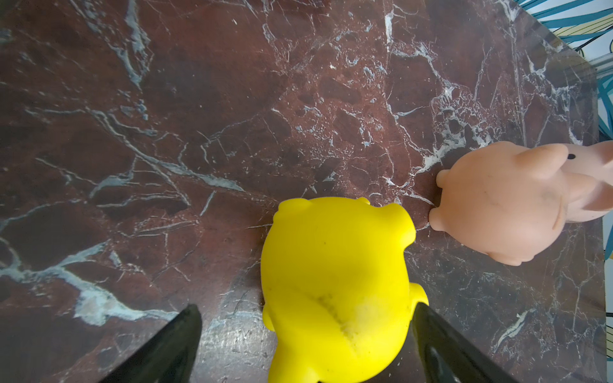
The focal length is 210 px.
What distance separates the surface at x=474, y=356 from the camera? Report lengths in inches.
Estimated at 2.6 in.

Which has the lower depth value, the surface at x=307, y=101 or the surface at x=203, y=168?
Pretty sure it's the surface at x=203, y=168.

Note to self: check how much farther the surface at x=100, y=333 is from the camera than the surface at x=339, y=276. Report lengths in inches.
1.3 in farther.

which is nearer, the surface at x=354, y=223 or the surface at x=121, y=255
Looks like the surface at x=354, y=223.

